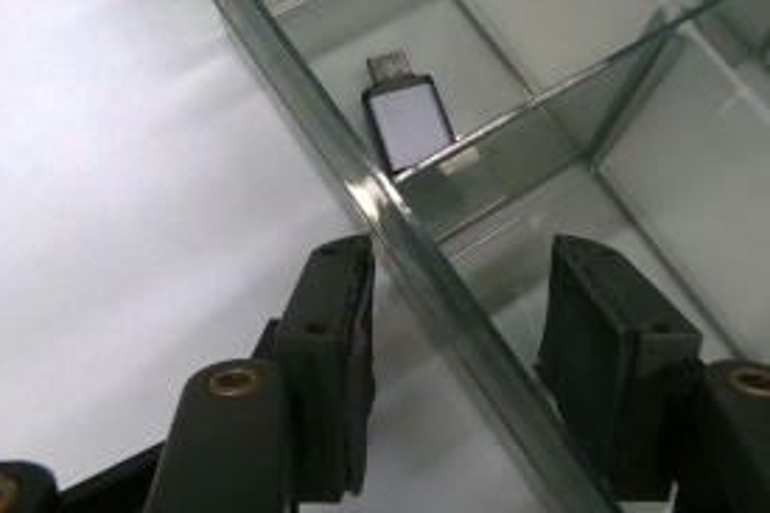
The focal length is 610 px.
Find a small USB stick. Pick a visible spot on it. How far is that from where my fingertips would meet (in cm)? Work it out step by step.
Where the fingertips would meet: at (476, 299), depth ≈ 11.2 cm
Small USB stick: at (404, 107), depth ≈ 11.4 cm
Forward = object depth - fingertip depth = 11.4 - 11.2 = 0.2 cm
Right of the fingertips ≈ -1.3 cm
Down from the fingertips ≈ -3.6 cm
Total distance = √(forward² + right² + down²) = √(0.2² + (-1.3)² + (-3.6)²) = 3.8 cm
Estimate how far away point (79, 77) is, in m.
0.122
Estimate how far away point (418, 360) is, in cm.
11.0
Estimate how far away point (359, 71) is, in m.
0.126
